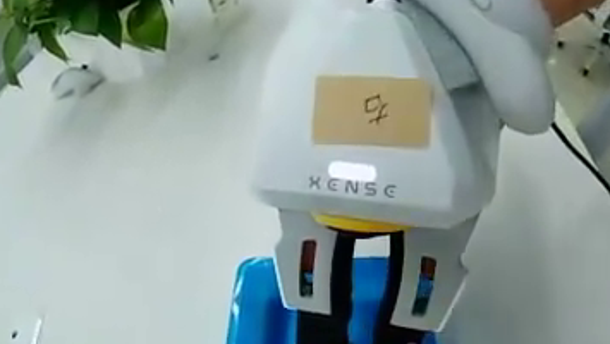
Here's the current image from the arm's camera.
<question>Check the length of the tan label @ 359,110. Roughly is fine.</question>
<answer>about 26 mm</answer>
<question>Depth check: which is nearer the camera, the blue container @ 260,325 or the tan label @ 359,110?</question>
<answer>the tan label</answer>
